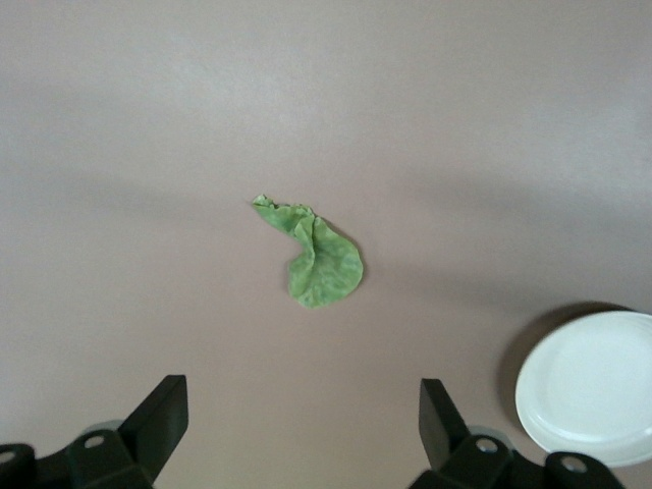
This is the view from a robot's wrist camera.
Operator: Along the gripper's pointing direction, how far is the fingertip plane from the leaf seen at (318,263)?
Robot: 291 mm
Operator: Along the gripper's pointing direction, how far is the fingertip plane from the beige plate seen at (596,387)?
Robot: 279 mm
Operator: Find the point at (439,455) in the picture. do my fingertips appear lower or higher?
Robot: higher
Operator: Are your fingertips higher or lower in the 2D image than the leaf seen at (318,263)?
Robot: lower
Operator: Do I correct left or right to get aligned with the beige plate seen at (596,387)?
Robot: right
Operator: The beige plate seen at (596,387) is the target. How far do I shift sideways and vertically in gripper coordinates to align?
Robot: 319 mm to the right, 123 mm down
